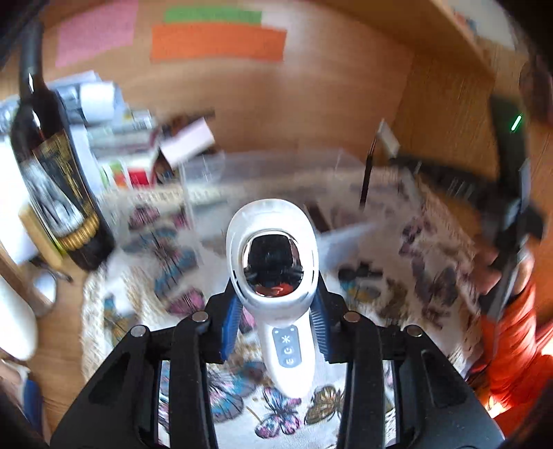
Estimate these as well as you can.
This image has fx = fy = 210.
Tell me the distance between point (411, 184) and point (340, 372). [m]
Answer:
0.198
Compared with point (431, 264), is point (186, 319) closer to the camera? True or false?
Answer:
true
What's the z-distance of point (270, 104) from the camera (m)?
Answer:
0.324
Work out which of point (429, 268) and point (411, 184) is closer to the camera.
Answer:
point (411, 184)
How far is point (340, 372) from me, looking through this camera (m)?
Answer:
0.156
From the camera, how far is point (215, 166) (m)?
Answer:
0.263
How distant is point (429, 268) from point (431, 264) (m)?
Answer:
0.012
